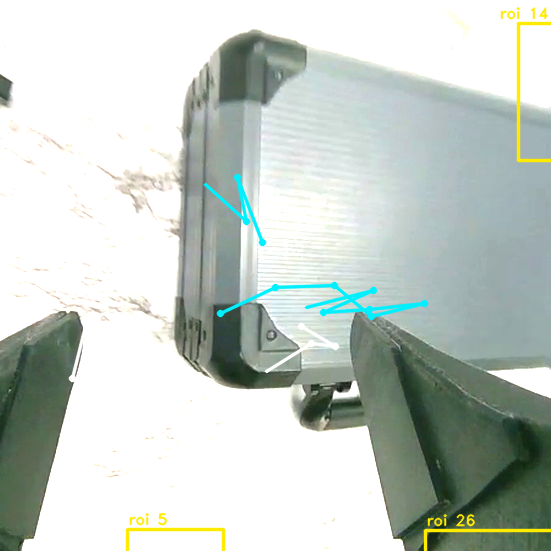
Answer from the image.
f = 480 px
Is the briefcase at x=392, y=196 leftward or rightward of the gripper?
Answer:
right
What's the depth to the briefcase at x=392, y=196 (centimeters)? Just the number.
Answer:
30.8
